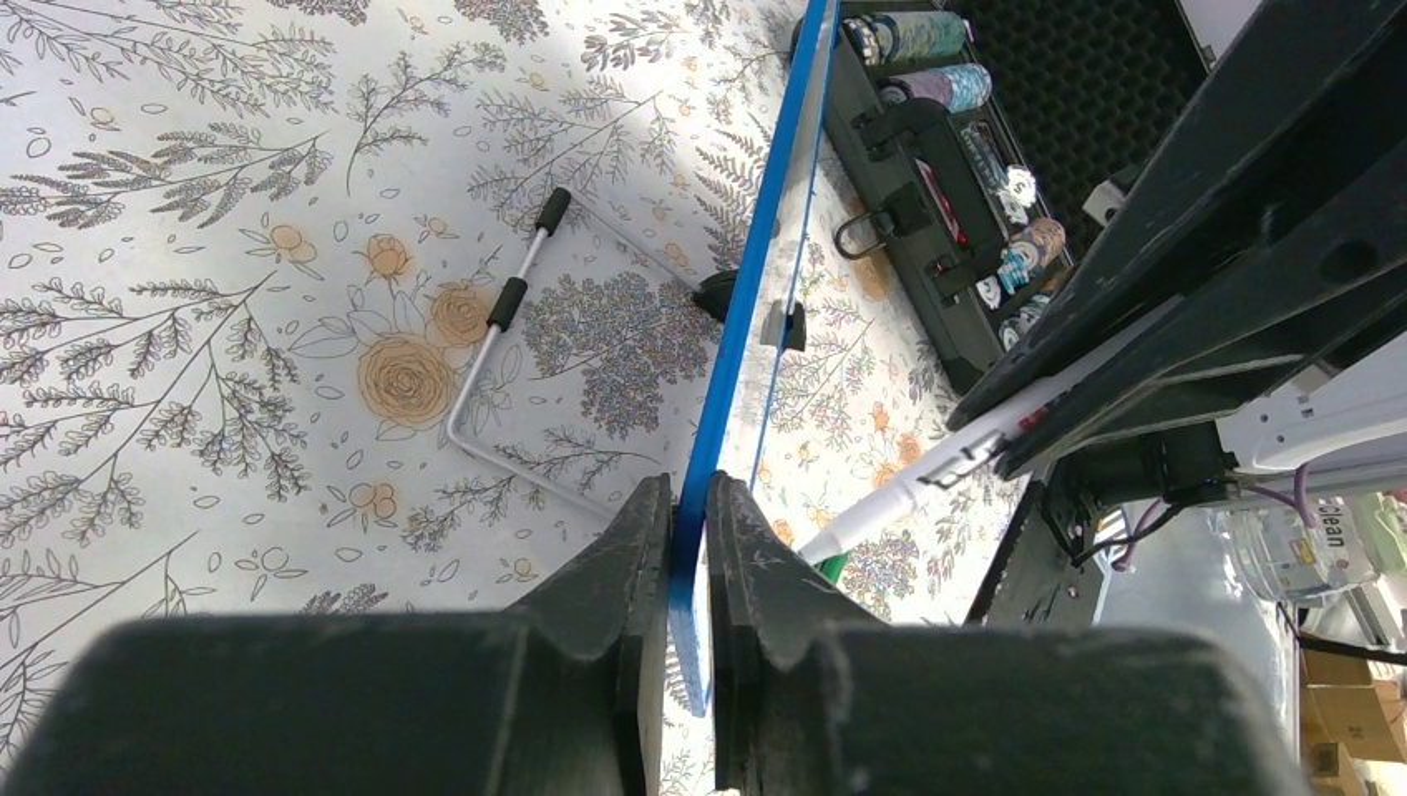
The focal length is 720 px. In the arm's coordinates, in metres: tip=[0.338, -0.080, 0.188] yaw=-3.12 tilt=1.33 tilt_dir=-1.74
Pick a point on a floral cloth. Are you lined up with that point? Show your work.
Floral cloth: pixel (286, 161)
Going straight down, the gripper lands at: (421, 589)
Gap right in the picture ≈ -0.082 m
Gap up in the picture ≈ 0.163 m
Picture right, in the arm's axes = (cos(yaw), sin(yaw)) = (cos(-3.12), sin(-3.12)) = (-1.000, -0.022)
Picture up, in the arm's axes = (-sin(yaw), cos(yaw)) = (0.022, -1.000)
Move = gap right × picture right + gap up × picture up = -0.082 × (-1.000, -0.022) + 0.163 × (0.022, -1.000) = (0.086, -0.161) m
Goal = tip + move = (0.338, -0.080) + (0.086, -0.161) = (0.424, -0.241) m
Length of the move = √(0.086² + (-0.161)²) = 0.183 m
Lined up (within 0.02 m)? 0.183 ≥ 0.02, so no
